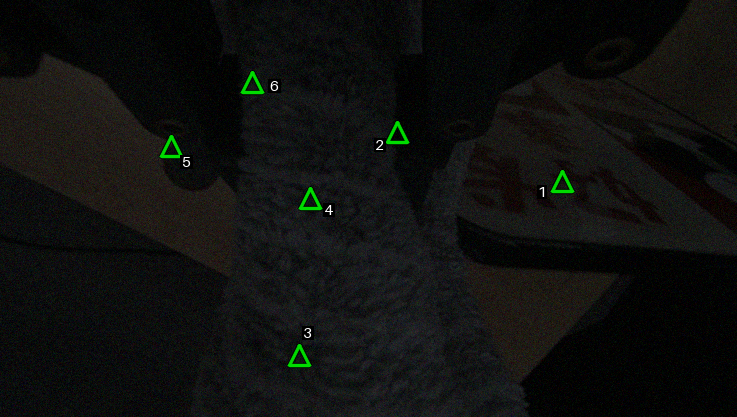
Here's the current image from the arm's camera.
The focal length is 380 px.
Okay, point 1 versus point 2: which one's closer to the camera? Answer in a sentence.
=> Weighing point 1 against point 2 for camera distance, the nearer is point 2.
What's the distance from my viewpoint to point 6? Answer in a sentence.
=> Along the camera's viewing axis, point 6 is 7.4 cm out.
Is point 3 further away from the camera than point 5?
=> no
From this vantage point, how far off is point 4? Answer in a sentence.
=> The depth of point 4 is 7.1 cm.
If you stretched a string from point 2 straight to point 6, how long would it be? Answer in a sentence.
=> Measured point to point, point 2 and point 6 are 3.0 cm apart.
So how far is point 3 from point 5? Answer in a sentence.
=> As the crow flies, point 3 to point 5 is 33.6 cm.
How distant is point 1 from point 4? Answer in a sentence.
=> distance from point 4 to point 1 is roughly 14.1 cm
